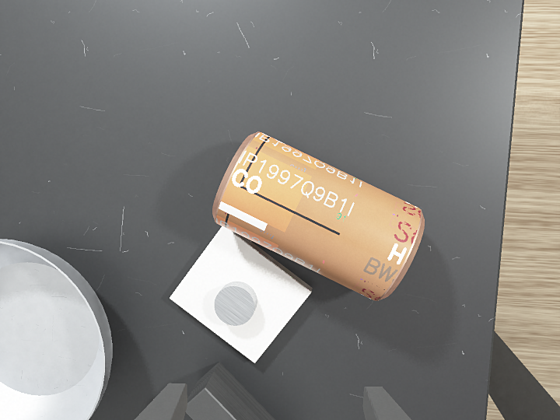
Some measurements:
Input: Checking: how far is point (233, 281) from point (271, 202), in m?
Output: 0.091 m.
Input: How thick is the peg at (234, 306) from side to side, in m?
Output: 0.029 m.
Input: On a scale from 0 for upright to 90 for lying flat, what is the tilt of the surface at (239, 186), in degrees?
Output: 89 degrees.
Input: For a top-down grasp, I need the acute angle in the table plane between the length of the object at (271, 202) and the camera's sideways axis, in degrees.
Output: 25 degrees.
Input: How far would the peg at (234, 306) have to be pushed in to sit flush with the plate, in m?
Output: 0.013 m.
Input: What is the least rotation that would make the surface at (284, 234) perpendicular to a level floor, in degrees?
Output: 64 degrees.
